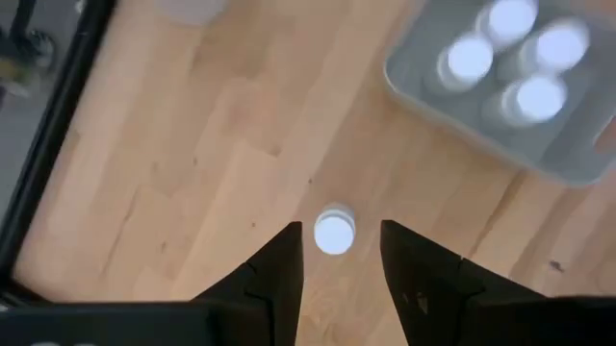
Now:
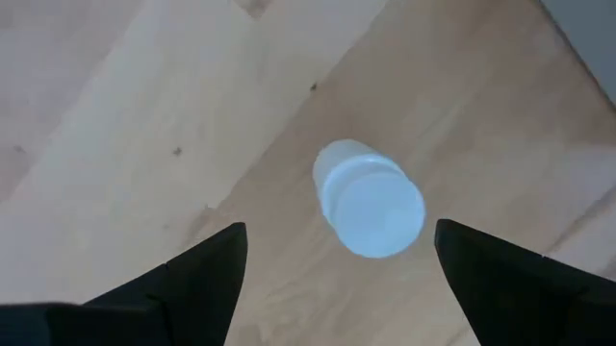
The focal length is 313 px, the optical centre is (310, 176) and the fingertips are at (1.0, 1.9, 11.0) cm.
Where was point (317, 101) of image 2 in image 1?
[313, 187]
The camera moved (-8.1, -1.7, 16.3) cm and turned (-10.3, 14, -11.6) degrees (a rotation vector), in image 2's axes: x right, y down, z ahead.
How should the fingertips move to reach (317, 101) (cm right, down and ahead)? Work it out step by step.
Match in image 1: (313, 187)
Lens distortion: small
Without the rotation = (313, 187) rotated by (10.3, -14, 11.6) degrees = (239, 122)
Parallax in x = 239 − 317 = -78 px
Pixels from centre = 239 − 310 = -71 px
Depth = (focal length × move right − pixels from centre × move ahead) ÷ parallax = (313 × (-8.1) − (-71) × 16.3) ÷ (-78) = (-2535.3 − (-1157.3)) ÷ (-78) = -1378 ÷ (-78) = 17.7 cm
Right of the camera = (x − centre x) × depth ÷ focal length = (317 − 310) × 17.7 ÷ 313 = 0.4 cm
Down from the camera = (y − centre y) × depth ÷ focal length = (101 − 176) × 17.7 ÷ 313 = -4.2 cm
From the fingertips = (right, down, depth) − fingertips = (0.4, -4.2, 17.7) − (1.0, 1.9, 11.0) = (-0.6, -6.1, 6.7) cm
Between the fingers? no
